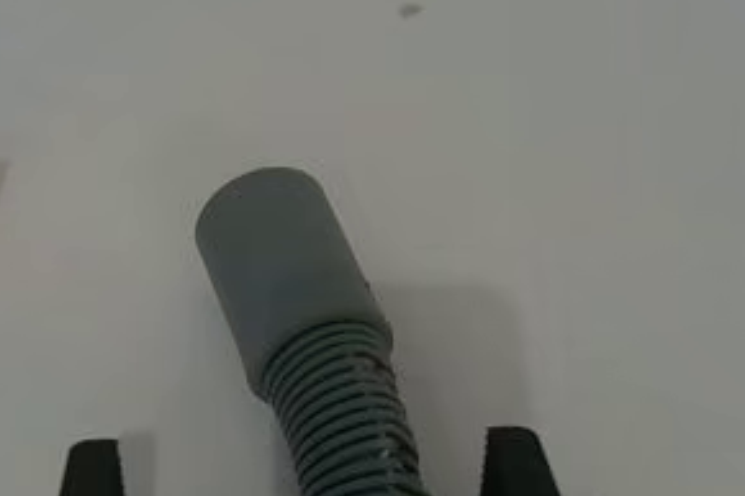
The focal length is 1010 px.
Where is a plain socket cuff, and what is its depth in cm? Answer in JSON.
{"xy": [276, 248], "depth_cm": 17.0}
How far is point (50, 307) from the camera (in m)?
0.199
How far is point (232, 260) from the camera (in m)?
0.173
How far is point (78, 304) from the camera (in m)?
0.198
